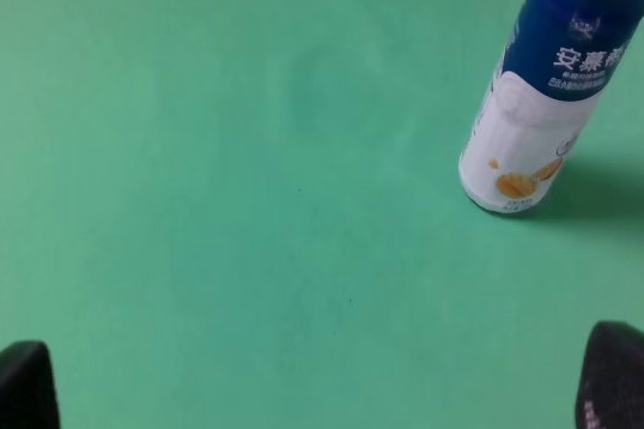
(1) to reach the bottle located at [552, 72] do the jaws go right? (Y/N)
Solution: Y
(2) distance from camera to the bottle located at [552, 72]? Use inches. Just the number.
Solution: 11.2
